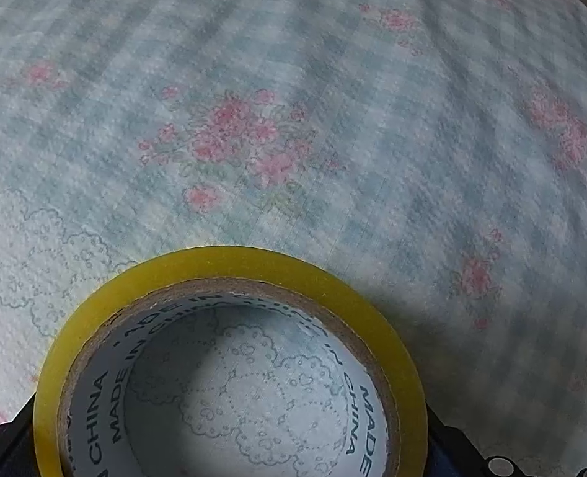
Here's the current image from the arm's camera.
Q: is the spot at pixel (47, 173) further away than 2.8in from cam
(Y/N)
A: Y
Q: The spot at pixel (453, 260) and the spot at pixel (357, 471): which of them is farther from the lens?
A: spot at pixel (453, 260)
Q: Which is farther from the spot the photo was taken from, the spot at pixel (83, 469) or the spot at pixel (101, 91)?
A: spot at pixel (101, 91)
